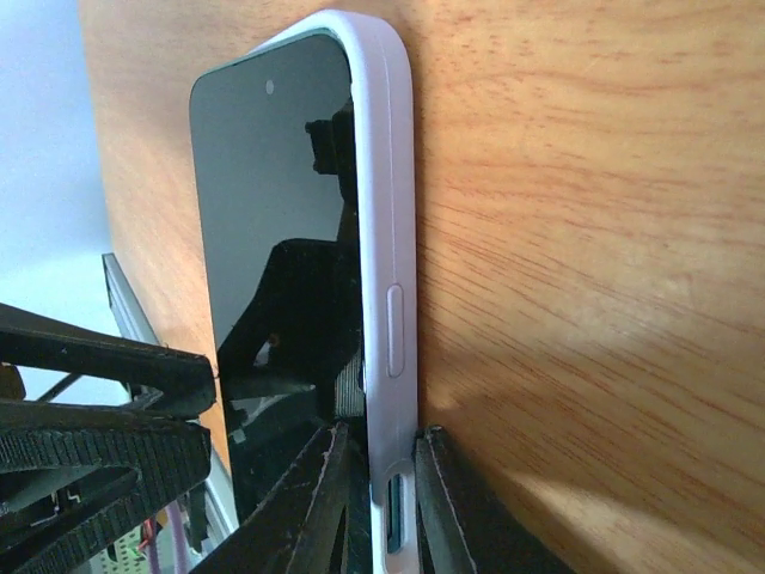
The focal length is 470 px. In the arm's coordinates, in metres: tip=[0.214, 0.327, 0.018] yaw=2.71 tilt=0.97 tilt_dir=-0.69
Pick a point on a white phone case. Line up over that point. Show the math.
White phone case: pixel (380, 72)
Spot straight below the gripper: (382, 450)
Offset right in the picture: about 0.001 m
Offset up in the picture: about 0.071 m
Picture right, in the arm's axes = (cos(yaw), sin(yaw)) = (cos(2.71), sin(2.71)) = (-0.908, 0.418)
Picture up, in the arm's axes = (-sin(yaw), cos(yaw)) = (-0.418, -0.908)
Move = offset right * picture right + offset up * picture up = 0.001 * (-0.908, 0.418) + 0.071 * (-0.418, -0.908) = (-0.031, -0.064) m
Goal = tip + move = (0.214, 0.327) + (-0.031, -0.064) = (0.183, 0.263) m
Length of the move = sqrt((-0.031)^2 + (-0.064)^2) = 0.071 m
Lined up before the move (within 0.02 m)? 0.071 >= 0.02, so no
